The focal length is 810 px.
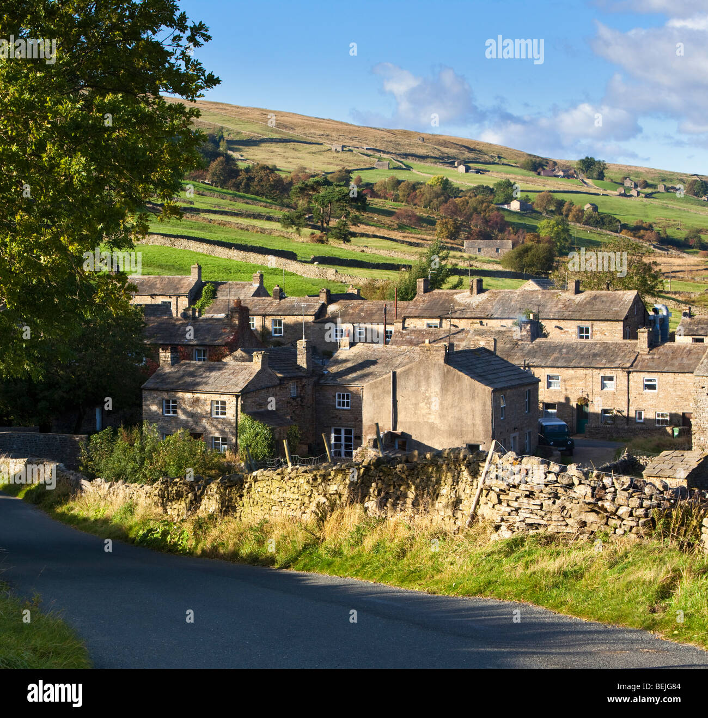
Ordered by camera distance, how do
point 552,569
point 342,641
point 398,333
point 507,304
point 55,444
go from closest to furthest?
point 342,641 → point 552,569 → point 55,444 → point 398,333 → point 507,304

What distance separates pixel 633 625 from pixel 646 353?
142 ft

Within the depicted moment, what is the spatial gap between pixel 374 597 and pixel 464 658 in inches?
139

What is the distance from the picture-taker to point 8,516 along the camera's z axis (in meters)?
24.7

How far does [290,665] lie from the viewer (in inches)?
354

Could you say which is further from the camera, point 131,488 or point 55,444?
point 55,444

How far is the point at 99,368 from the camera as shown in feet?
137

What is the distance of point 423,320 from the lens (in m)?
70.3

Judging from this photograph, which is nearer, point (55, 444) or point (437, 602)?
point (437, 602)

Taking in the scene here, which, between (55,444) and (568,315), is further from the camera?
(568,315)

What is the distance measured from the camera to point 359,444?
4122cm

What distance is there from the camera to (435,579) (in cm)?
1302

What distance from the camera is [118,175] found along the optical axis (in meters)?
16.0

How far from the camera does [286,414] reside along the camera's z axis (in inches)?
1582

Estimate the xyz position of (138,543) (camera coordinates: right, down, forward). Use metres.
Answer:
(-5.19, 4.44, 19.48)

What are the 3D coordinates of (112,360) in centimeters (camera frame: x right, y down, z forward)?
(-1264, 9, 4238)

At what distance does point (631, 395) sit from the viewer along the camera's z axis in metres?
49.8

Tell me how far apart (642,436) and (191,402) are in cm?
2662

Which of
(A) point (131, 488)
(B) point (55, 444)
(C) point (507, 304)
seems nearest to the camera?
(A) point (131, 488)

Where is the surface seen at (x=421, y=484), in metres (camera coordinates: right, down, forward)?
(1.35, 2.49, 16.11)

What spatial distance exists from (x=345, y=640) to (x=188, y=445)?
875 inches
